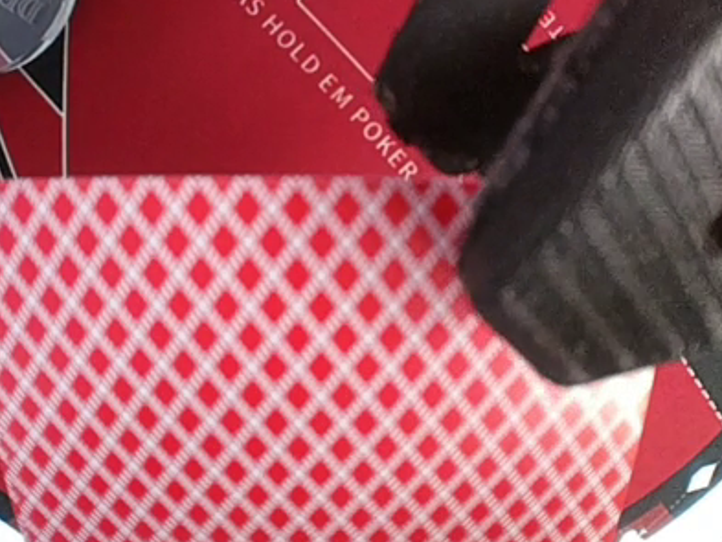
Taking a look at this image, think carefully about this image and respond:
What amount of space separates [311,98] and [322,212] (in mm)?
144

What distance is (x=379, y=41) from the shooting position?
0.591 feet

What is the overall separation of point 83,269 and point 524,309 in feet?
0.111

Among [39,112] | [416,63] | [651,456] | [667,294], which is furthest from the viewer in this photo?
[651,456]

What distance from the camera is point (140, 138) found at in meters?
0.179

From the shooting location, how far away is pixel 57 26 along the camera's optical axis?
16.4 centimetres

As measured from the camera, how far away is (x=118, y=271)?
4.7cm

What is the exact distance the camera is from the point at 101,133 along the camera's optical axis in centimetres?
17.7

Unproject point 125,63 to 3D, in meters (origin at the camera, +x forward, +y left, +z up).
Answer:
(0.172, 0.072, 0.063)

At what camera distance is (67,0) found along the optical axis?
6.37 inches

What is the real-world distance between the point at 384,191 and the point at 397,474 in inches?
1.03

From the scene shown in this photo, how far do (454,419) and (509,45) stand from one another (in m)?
0.037

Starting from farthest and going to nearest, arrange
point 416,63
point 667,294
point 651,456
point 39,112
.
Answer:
point 651,456
point 39,112
point 416,63
point 667,294

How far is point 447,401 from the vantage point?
0.053 m

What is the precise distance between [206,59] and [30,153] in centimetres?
6.5

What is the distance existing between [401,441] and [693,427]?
228 mm

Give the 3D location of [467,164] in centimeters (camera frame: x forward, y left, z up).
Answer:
(6.9, -1.2, 1.2)

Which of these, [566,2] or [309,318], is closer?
[309,318]

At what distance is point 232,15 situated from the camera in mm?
173

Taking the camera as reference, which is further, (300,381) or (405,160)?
(405,160)

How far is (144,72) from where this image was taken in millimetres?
174

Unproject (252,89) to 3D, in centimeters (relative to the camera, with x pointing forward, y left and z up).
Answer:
(17.9, 3.2, 5.5)
